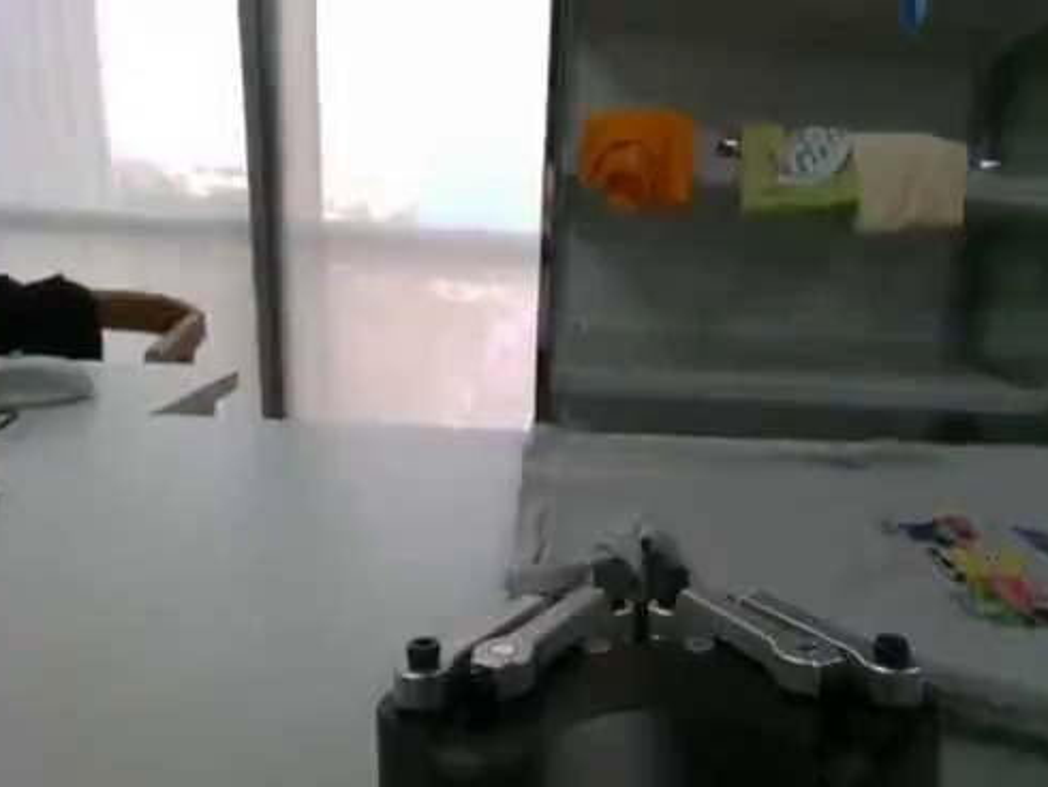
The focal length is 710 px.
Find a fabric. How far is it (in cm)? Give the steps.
Location: (912, 165)
Edges: (910, 133), (910, 227)
Span in the image = 227 − 133 = 94 px
Physical span ≈ 15.3 cm
Distance from the camera = focal length × physical span ÷ span in the image = 710 × 15.3 ÷ 94 = 115.6 cm
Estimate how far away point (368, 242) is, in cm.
173.3
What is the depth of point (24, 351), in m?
1.450
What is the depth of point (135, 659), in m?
0.308
